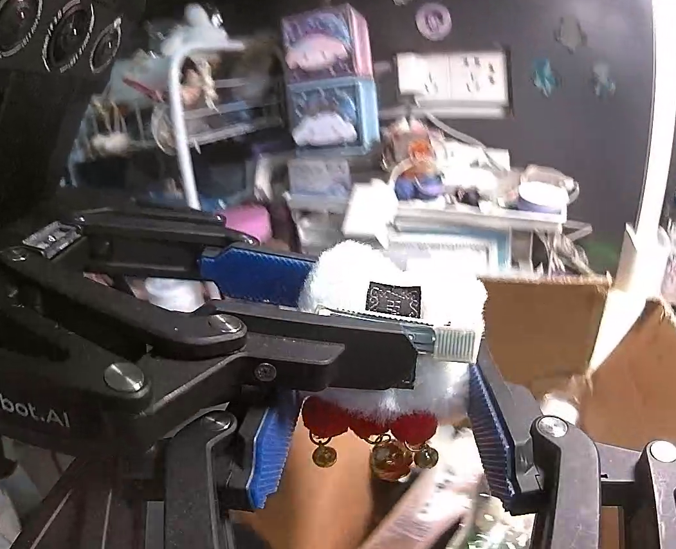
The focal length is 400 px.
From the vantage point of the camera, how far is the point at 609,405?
0.173 meters

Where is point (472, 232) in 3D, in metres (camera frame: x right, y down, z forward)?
(0.140, -0.043, 0.396)

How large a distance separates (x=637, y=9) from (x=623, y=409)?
1.640ft

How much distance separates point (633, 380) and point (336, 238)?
36.8cm

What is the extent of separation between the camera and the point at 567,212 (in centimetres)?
48.7

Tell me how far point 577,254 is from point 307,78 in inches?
16.86

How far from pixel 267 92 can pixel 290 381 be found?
58.4cm

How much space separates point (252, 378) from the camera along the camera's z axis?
0.277 feet

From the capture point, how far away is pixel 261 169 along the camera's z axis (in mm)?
515

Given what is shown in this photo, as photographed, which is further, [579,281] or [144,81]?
[144,81]

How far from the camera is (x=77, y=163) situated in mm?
582

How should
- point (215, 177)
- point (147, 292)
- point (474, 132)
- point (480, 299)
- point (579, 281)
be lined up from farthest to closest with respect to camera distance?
point (215, 177) → point (474, 132) → point (147, 292) → point (579, 281) → point (480, 299)

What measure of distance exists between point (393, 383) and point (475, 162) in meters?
0.460

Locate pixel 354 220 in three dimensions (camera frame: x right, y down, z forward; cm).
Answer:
(1.7, -5.5, 40.0)

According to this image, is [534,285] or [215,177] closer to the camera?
[534,285]

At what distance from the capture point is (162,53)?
1.364ft

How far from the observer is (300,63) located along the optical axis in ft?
1.353

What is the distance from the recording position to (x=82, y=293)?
0.075 meters

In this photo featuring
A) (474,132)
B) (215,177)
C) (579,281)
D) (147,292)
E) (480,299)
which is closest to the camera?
(480,299)

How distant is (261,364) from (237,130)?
48.6cm

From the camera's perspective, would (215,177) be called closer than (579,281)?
No

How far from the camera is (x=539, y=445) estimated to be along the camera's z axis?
70 millimetres

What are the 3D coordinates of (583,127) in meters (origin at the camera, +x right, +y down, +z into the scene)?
(0.325, -0.194, 0.428)
